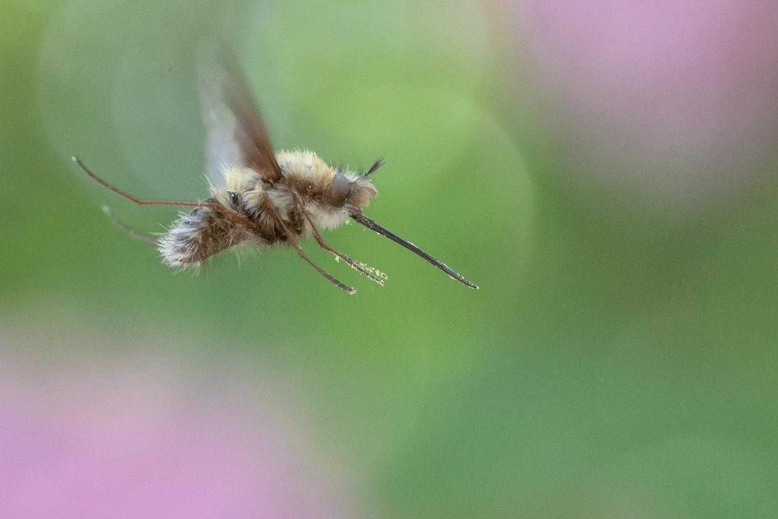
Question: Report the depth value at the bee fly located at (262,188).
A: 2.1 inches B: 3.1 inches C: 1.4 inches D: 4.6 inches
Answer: C

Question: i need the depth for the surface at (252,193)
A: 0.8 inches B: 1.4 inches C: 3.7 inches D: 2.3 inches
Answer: B

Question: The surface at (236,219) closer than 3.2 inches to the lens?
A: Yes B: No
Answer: A

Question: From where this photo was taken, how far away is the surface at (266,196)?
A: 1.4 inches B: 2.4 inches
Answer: A

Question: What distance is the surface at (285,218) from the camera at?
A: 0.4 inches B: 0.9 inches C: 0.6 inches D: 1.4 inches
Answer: D

